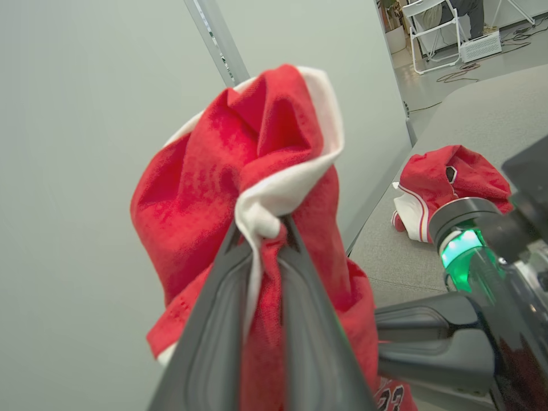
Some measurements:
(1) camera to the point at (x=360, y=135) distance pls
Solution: Its depth is about 112.4 centimeters.
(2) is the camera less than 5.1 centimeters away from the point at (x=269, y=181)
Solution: No.
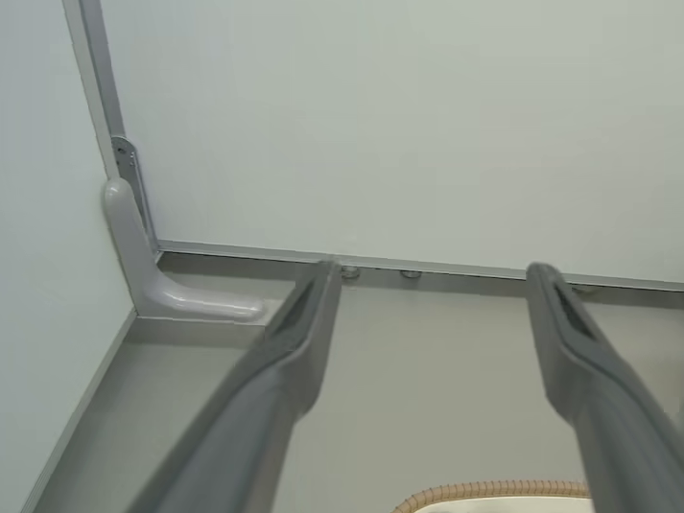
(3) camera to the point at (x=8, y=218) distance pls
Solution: Its depth is about 38.4 centimeters.
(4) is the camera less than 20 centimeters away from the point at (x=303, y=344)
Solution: Yes.
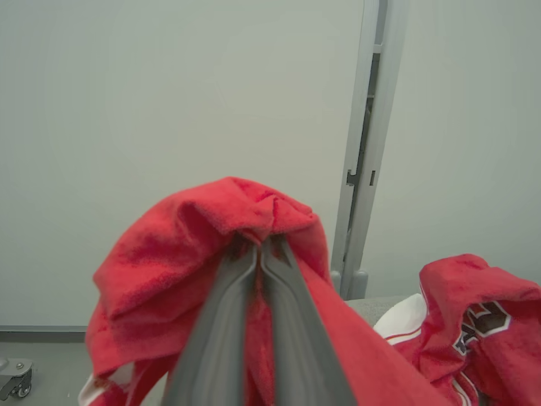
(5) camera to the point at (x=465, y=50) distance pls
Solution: Its depth is about 58.7 centimeters.
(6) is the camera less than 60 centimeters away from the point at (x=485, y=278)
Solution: Yes.
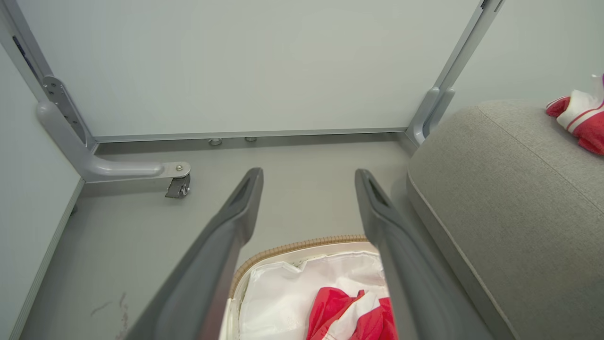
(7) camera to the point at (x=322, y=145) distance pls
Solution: Its depth is about 79.3 centimeters.
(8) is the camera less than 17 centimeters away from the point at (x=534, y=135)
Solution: No.
